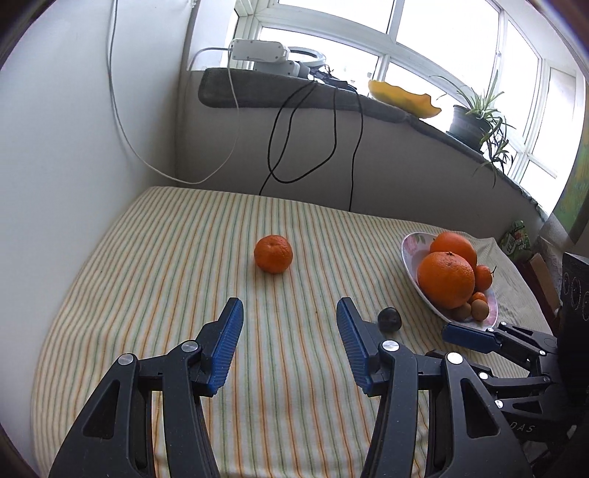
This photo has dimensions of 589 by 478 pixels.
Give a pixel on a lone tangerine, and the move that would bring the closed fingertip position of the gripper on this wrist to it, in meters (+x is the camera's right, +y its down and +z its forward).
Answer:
[273, 254], offset (-0.015, -0.026, 0.085)

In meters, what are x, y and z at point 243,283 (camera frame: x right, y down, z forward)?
(-0.044, 0.037, 0.210)

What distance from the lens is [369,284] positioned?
0.24 metres

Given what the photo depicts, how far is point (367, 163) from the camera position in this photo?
0.45m

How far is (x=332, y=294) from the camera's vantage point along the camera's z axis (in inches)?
8.71

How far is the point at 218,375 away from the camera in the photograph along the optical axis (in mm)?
72

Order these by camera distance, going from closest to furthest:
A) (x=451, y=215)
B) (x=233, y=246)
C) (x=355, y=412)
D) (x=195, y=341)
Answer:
(x=195, y=341) < (x=355, y=412) < (x=233, y=246) < (x=451, y=215)

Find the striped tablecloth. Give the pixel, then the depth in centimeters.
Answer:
[147,257], 20.5 centimeters

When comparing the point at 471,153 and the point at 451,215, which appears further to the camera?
the point at 451,215

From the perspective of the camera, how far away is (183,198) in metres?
0.30

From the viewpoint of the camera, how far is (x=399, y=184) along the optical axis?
0.49 m

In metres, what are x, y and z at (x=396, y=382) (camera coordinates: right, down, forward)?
(0.034, 0.044, 0.056)

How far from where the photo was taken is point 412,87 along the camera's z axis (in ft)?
3.03

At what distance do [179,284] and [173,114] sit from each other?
351 millimetres

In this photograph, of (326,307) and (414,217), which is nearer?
(326,307)

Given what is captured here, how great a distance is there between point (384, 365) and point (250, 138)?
0.43 metres

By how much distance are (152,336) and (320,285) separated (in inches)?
6.54

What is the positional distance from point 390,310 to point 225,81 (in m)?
0.44

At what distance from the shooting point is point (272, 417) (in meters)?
0.12
